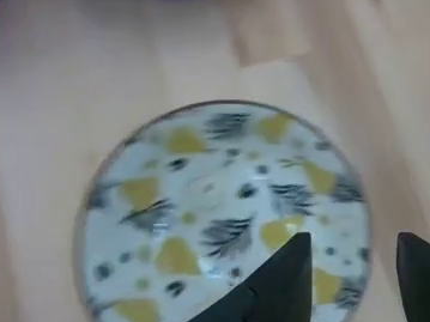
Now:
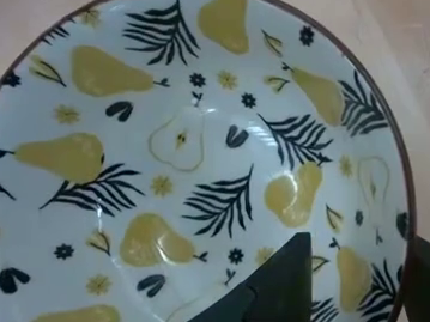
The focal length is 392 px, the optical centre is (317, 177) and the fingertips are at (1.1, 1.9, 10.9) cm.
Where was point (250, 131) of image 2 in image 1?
[259, 188]
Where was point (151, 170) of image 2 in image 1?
[184, 206]
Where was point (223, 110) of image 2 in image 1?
[243, 173]
